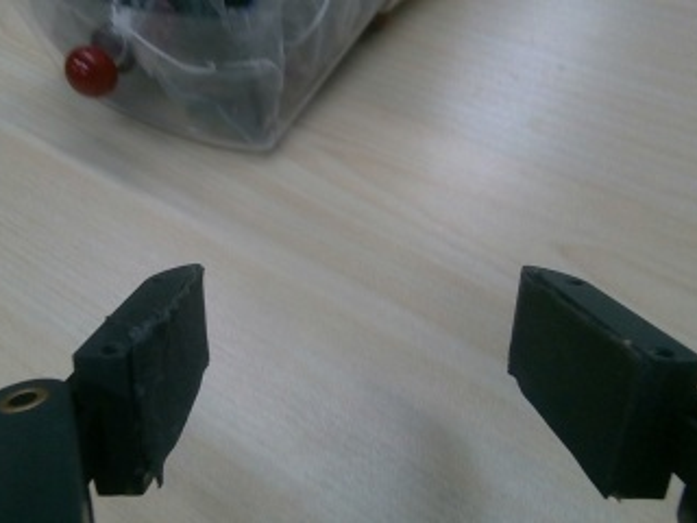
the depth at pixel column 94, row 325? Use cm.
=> It's about 13.9cm away.
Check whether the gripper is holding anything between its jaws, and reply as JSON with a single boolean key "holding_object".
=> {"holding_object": false}
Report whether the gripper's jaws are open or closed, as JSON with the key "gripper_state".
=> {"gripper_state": "open"}
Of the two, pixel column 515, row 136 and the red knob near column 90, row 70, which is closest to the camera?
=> It looks like the red knob near column 90, row 70 is nearer.
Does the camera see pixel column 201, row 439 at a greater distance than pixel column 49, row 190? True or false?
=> False
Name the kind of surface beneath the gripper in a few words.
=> Light wood-grain surface
